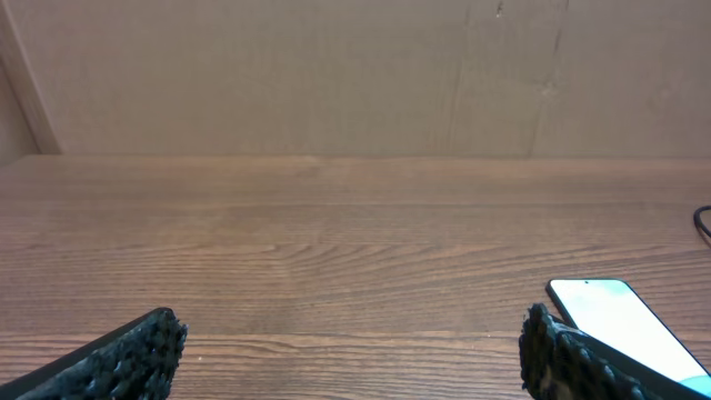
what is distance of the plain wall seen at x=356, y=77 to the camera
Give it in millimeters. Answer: The depth is 571mm.
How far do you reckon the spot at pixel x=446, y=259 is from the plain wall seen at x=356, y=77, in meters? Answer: They're about 0.331m apart.
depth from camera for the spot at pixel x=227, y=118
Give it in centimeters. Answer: Close to 60.1cm.
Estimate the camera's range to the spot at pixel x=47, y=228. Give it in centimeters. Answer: 43.7cm.
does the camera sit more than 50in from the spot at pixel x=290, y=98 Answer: no
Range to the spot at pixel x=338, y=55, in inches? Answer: The spot at pixel x=338, y=55 sits about 21.8in away.
